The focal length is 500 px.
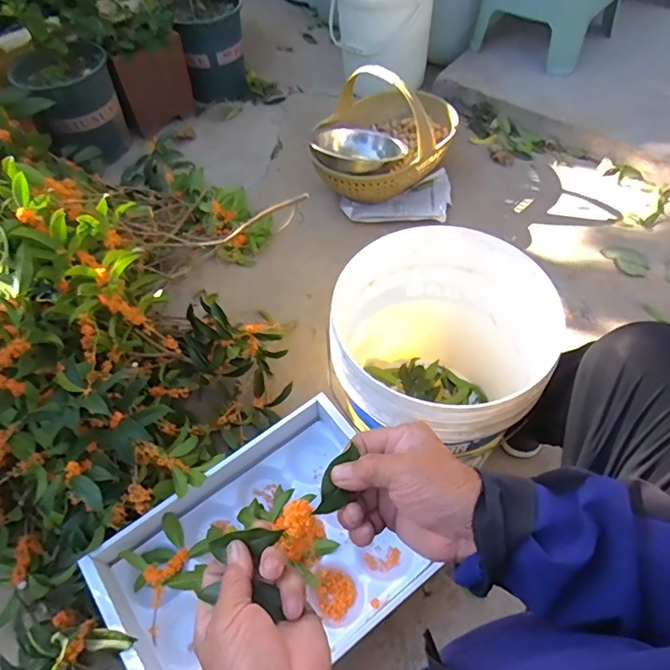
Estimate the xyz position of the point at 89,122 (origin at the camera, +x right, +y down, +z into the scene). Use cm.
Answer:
(-73.5, -63.6, 149.9)

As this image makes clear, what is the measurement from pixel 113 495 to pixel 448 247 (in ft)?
2.189

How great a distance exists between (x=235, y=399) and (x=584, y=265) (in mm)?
900

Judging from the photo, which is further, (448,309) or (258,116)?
(258,116)

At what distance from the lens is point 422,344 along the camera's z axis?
3.357 feet

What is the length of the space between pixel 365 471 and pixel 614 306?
1.039 m

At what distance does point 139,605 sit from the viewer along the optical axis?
77.7 cm

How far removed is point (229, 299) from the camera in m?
1.211

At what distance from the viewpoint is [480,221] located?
4.480 ft

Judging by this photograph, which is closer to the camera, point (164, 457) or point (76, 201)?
point (164, 457)

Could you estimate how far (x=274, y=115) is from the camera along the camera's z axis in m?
1.775

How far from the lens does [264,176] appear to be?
5.004 feet

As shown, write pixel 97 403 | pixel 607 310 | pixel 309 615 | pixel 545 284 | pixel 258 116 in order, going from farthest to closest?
pixel 258 116, pixel 607 310, pixel 545 284, pixel 97 403, pixel 309 615

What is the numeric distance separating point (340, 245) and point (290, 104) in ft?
2.629

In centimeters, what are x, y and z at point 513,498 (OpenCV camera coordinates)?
(11.8, 10.9, 33.1)

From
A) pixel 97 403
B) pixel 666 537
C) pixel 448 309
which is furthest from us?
pixel 448 309

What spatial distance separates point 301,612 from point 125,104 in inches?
66.55

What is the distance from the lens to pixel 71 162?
1.320 metres

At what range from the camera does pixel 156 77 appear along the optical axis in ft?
5.317

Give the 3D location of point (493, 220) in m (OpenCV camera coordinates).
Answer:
(0.437, -0.314, 1.375)

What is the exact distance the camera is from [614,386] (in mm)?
488

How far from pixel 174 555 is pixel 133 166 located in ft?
3.777

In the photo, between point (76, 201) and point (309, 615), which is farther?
point (76, 201)
